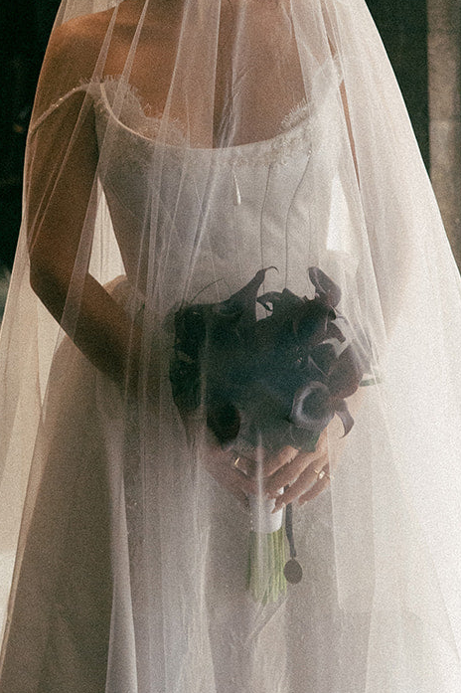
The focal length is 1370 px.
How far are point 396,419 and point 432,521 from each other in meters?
0.14

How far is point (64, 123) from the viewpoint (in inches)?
71.4

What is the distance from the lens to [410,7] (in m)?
3.30

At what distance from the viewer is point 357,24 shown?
6.12 feet

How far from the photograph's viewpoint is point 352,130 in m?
1.84

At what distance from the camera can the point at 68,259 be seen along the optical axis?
1869 millimetres

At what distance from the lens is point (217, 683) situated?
1832 mm

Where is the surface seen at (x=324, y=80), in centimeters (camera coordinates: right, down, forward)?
(12, -35, 178)

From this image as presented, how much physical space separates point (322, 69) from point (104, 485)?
0.62m

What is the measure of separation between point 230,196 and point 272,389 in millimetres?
252

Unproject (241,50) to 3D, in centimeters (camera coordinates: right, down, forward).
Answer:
(1, -38, 176)

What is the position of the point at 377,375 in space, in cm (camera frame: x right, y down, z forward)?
(19, 4, 182)

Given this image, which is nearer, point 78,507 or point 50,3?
point 78,507

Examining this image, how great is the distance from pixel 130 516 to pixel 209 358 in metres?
0.27

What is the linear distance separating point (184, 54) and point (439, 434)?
61cm

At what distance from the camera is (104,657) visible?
192 centimetres

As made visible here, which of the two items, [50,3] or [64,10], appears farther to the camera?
[50,3]

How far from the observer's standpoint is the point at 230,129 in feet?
5.79

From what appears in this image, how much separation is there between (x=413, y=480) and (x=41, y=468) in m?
0.50

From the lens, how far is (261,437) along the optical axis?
1736 millimetres

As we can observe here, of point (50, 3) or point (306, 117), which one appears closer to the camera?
point (306, 117)
